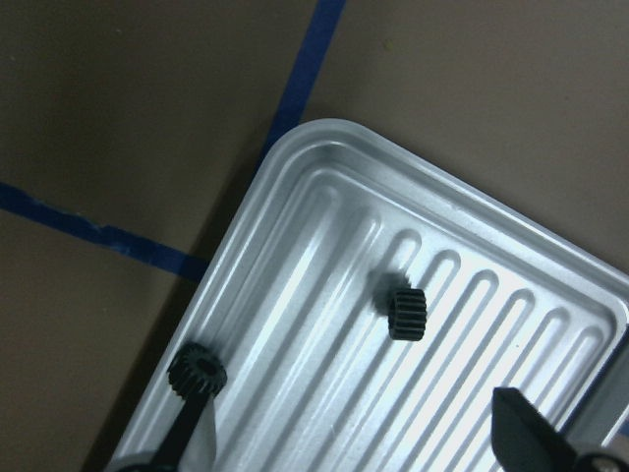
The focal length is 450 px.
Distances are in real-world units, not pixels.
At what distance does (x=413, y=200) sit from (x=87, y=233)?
0.133 m

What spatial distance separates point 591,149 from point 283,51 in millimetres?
136

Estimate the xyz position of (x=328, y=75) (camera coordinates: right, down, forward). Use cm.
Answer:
(0.3, -6.2, 17.8)

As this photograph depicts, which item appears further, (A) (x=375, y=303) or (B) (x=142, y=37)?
(A) (x=375, y=303)

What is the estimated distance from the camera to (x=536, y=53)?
0.603ft

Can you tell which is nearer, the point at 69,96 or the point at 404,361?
the point at 69,96

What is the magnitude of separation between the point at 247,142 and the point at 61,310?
0.341ft

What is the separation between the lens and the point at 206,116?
178 millimetres

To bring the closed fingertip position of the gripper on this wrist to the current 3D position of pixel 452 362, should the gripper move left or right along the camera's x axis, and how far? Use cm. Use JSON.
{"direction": "right", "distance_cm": 4.9}

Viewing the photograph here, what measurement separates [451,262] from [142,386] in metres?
0.145

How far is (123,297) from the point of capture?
0.189 meters

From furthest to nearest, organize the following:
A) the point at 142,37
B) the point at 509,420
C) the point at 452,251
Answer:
the point at 452,251 → the point at 142,37 → the point at 509,420

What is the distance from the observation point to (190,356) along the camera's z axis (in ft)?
0.601

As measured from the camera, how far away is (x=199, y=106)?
177 mm

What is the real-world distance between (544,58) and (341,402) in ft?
0.558

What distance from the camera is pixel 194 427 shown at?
12.2cm

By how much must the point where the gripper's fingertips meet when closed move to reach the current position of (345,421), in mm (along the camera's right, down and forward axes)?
(1, 26, 47)

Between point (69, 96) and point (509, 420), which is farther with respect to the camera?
point (69, 96)

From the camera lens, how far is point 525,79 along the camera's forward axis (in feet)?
0.608

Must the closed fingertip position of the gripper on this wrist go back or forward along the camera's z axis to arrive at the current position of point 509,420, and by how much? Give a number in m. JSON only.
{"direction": "back", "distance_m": 0.027}

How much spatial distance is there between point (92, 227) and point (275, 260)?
2.92 inches

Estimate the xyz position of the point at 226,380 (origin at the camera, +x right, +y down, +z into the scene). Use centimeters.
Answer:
(-3.8, 6.0, 18.6)

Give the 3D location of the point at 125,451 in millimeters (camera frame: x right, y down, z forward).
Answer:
(-83, 93, 193)

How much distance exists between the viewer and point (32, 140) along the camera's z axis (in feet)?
0.571

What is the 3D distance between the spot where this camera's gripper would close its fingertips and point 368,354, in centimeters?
4.3

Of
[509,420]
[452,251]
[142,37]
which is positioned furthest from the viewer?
[452,251]

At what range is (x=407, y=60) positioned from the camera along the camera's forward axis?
0.590ft
